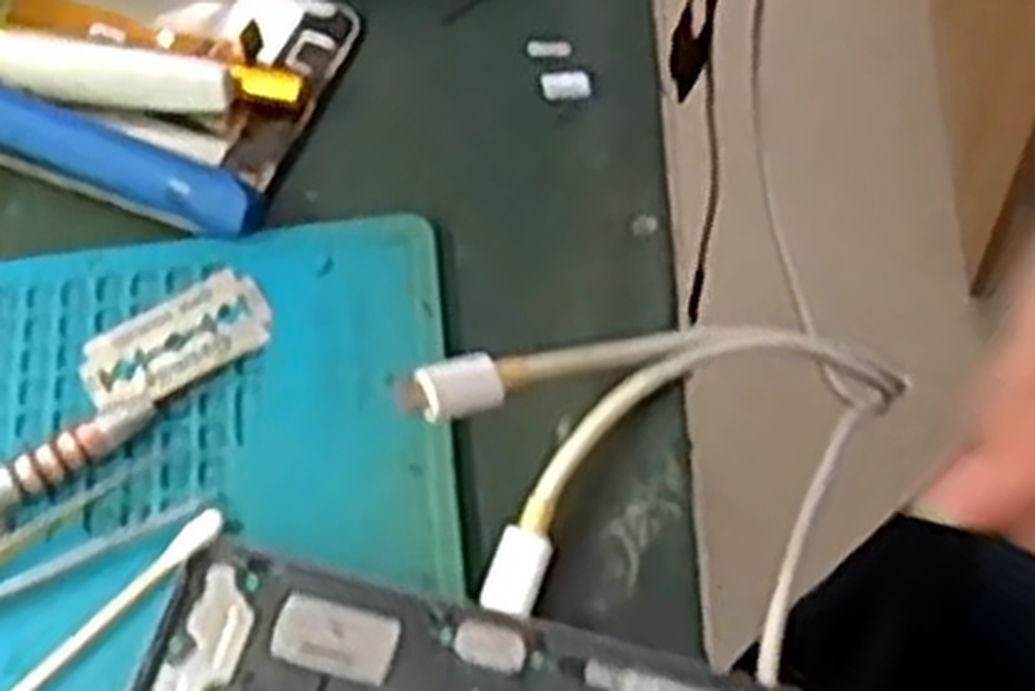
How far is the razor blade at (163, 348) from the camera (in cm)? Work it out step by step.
Opposite edges: (86, 391), (264, 295)
Actual span: about 4.5 cm
Span in pixels = sqrt((264 - 86)^2 + (391 - 295)^2) = 202 px
Focal length: about 1540 px
Depth = focal length * actual span / span in pixels = 1540 * 4.5 / 202 = 34.3 cm
